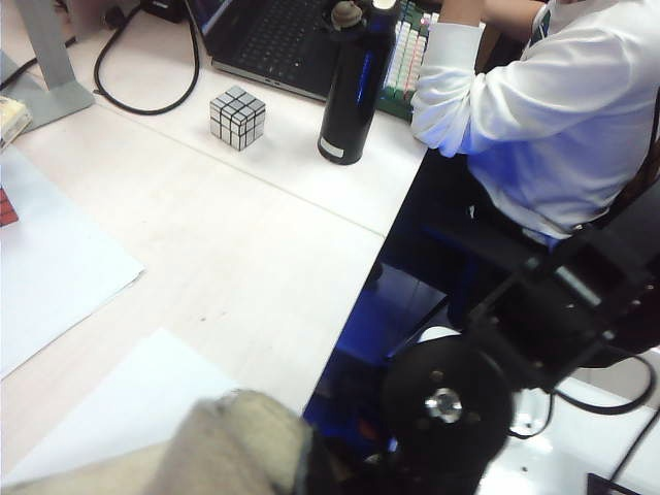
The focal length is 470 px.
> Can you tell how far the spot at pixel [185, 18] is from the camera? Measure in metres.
I'd say 0.87 m.
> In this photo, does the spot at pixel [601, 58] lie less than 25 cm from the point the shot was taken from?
No
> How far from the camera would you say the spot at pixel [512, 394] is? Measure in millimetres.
Estimated at 221 mm.
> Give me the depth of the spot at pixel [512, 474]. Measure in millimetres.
About 512 mm from the camera.
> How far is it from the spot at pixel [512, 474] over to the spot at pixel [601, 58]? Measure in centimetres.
Approximately 51 cm.
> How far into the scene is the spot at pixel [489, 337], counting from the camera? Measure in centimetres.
It's about 26 cm away.
